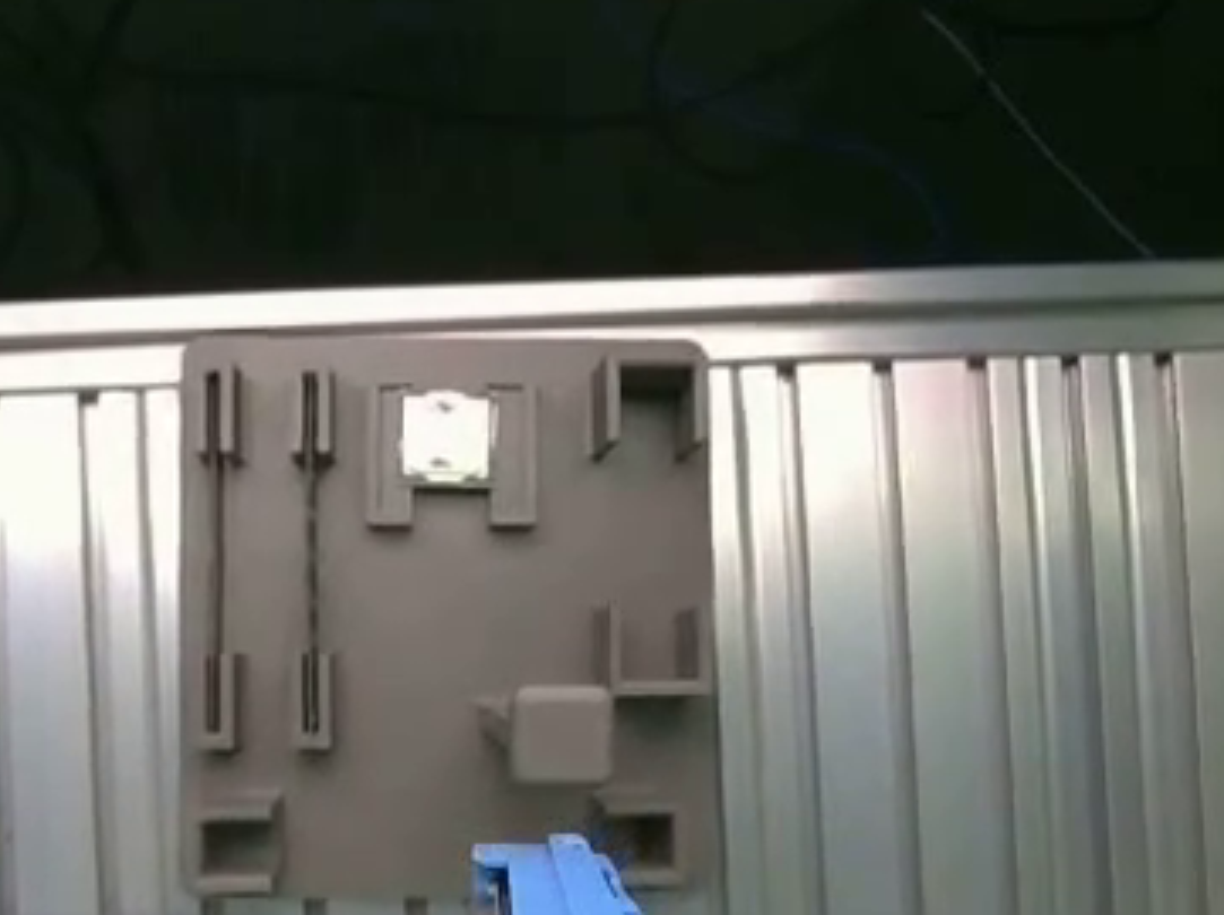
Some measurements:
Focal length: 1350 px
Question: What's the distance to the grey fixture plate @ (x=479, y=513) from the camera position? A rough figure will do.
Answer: 53 cm

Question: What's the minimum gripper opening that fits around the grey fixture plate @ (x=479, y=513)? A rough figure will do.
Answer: 20 cm

